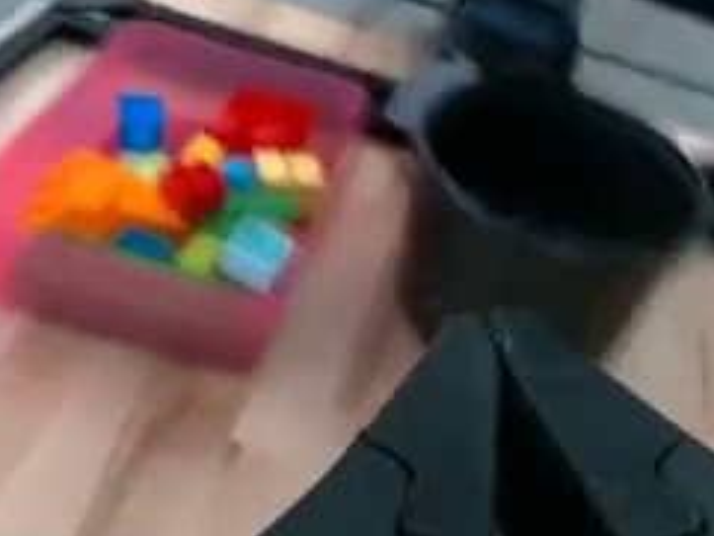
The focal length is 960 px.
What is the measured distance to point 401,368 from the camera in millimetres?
584

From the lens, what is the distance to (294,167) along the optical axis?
658mm

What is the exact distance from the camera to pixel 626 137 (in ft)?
1.99

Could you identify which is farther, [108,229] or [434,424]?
[108,229]

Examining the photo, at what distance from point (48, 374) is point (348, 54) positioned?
428 millimetres

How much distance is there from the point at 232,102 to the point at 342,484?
652mm

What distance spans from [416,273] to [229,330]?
0.382 feet

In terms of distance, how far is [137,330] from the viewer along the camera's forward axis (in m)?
0.55

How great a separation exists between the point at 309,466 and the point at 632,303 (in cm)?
19.6

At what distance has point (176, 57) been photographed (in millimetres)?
730

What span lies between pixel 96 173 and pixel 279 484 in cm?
23.4

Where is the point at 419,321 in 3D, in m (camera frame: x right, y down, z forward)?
(0.039, 0.032, 0.596)

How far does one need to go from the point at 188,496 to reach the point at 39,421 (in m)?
0.09

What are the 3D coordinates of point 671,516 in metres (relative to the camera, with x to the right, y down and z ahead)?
(0.020, 0.016, 0.063)

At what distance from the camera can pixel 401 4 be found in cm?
290.4

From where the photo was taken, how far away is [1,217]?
56.8cm

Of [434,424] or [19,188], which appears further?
[19,188]

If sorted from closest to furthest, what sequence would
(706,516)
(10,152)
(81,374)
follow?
(706,516) → (81,374) → (10,152)

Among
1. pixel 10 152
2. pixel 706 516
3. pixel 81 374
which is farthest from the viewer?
pixel 10 152

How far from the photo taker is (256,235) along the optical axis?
0.56 meters

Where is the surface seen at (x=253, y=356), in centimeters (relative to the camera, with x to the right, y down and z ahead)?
(-5.8, 4.9, 55.7)

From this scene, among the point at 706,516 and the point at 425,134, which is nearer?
the point at 706,516

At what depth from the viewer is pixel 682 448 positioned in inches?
2.86
